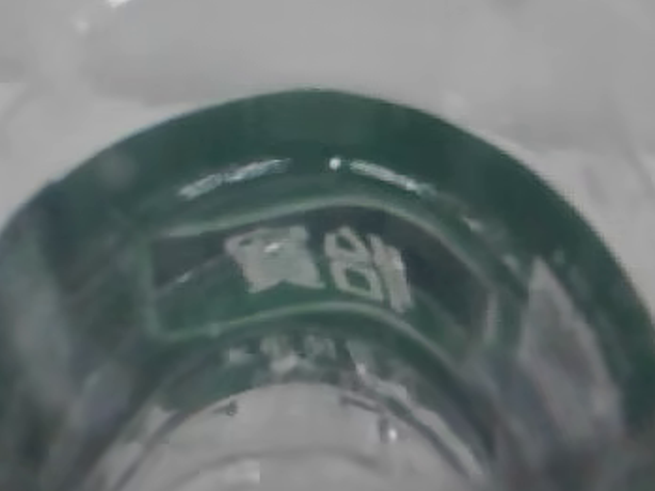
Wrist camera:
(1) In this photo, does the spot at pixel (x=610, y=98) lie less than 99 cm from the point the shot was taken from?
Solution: yep
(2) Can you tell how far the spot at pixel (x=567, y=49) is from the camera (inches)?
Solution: 16.5
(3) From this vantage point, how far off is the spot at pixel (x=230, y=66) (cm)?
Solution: 43.6
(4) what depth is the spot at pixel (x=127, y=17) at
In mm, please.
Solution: 426
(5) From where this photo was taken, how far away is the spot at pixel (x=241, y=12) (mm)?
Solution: 419
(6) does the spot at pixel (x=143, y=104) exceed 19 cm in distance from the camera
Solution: yep
